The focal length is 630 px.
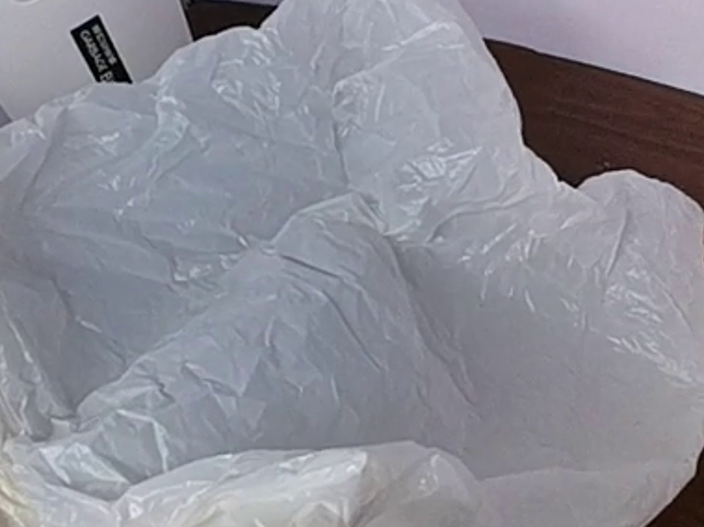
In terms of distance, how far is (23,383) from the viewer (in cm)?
17.1

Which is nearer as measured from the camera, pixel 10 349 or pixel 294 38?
pixel 10 349

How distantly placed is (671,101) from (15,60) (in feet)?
1.985

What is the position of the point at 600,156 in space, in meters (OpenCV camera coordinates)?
(0.224, -0.094, 0.530)

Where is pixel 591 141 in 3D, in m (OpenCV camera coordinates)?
(0.221, -0.110, 0.544)

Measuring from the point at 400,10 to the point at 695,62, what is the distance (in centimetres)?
39.2

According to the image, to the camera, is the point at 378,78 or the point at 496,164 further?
the point at 378,78

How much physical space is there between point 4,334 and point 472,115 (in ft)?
0.724

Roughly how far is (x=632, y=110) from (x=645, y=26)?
0.290 ft

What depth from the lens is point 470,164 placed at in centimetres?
28.1

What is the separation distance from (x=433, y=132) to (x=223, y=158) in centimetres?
9.9

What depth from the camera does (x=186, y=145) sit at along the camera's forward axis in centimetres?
28.3

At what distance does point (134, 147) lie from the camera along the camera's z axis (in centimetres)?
27.2

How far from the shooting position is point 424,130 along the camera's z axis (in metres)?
0.292

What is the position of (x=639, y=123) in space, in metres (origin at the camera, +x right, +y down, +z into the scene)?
(0.275, -0.131, 0.547)

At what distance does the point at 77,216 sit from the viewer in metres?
0.246

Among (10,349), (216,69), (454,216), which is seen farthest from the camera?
(216,69)

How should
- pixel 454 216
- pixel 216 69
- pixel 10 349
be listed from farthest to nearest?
pixel 216 69 → pixel 454 216 → pixel 10 349

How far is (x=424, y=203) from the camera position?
0.283m

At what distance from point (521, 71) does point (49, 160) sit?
0.509 metres

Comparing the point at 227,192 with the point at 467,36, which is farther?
the point at 467,36

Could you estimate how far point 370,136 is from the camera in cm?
30.1

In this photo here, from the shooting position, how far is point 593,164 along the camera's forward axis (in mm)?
526
